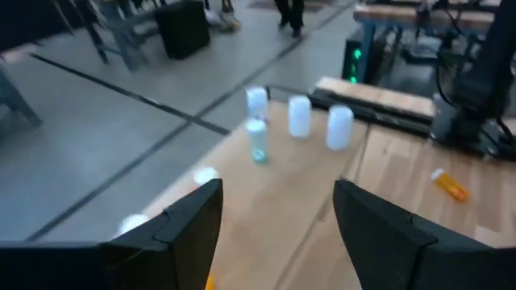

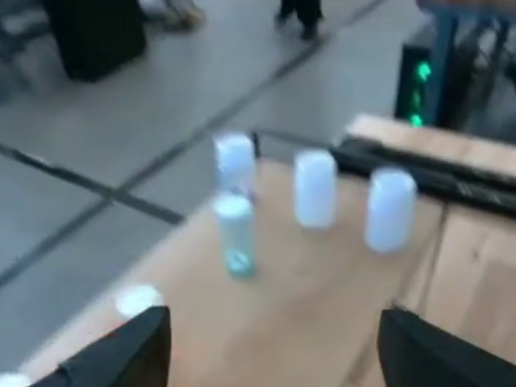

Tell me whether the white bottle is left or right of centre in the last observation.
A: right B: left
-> A
